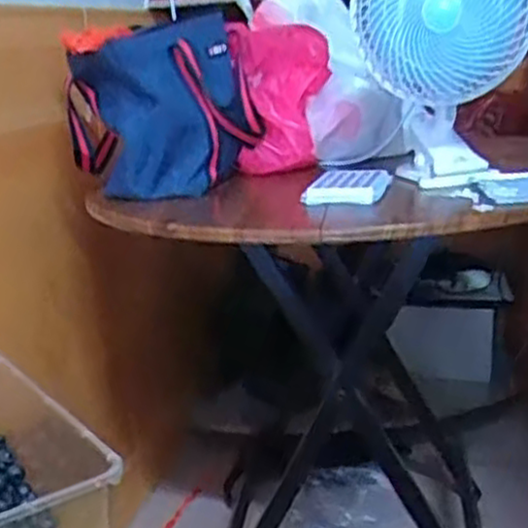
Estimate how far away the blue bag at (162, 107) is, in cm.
107.7
